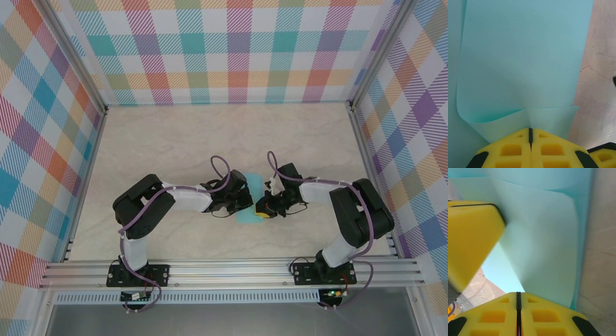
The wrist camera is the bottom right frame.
Expressed in the hand's own frame, the displacement to the paper seen at (550,245) is one centimetre to the right, four centimetres up and one centimetre back.
